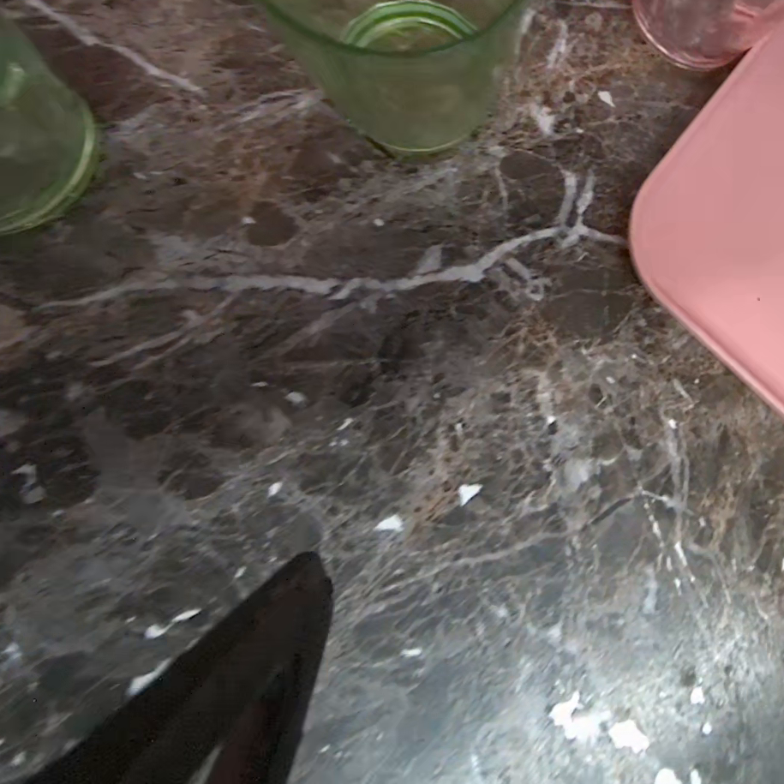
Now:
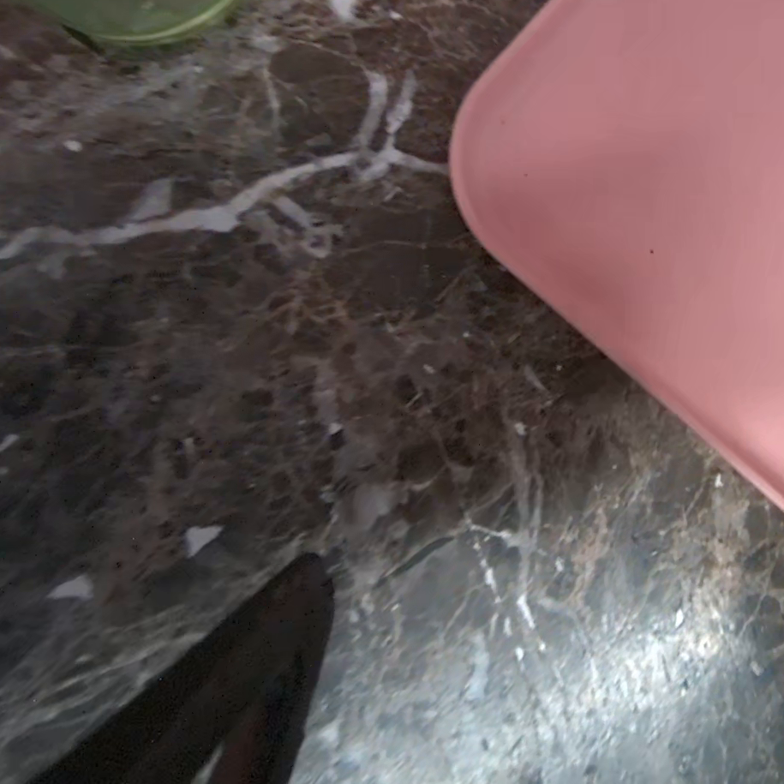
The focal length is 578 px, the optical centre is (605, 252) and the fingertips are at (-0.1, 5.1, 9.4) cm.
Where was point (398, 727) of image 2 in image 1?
[599, 630]
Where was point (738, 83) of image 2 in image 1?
out of view
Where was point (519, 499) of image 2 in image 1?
[673, 474]
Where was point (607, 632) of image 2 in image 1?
[735, 571]
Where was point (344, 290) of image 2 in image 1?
[554, 324]
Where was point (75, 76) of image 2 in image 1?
[378, 175]
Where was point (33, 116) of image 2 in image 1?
[354, 202]
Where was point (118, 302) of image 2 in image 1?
[411, 329]
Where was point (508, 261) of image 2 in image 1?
[669, 305]
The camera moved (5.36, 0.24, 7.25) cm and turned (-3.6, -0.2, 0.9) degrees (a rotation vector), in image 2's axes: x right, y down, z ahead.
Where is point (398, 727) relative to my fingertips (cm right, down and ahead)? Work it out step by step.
Same point in image 1: (599, 630)
Lens distortion: small
With the camera's turn undone = (599, 630) rotated by (3.6, 0.2, -0.9) degrees = (607, 580)
Disparity in x = 607 - 398 = 209 px
Pixels from centre = 607 - 605 = 2 px
Depth = (focal length * move right - pixels from centre * move ahead) / disparity = (578 * 5.36 - 2 * 7.25) / 209 = (3098.08 - 14.5) / 209 = 3083.58 / 209 = 14.8 cm
Right of the camera ≈ -5.3 cm
Down from the camera ≈ 11.4 cm
Offset = (right, down, depth) - fingertips = (-5.3, 11.4, 14.8) - (-0.1, 5.1, 9.4) = (-5.2, 6.3, 5.4) cm
Between the fingers? no
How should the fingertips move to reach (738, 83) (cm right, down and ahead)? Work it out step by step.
Same point in image 1: out of view, so can't triangulate
Depth ≈ 19.9 cm
Right of the camera ≈ 4.6 cm
Down from the camera ≈ -5.4 cm
Offset = (right, down, depth) - fingertips = (4.6, -5.4, 19.9) - (-0.1, 5.1, 9.4) = (4.7, -10.5, 10.5) cm
Between the fingers? no
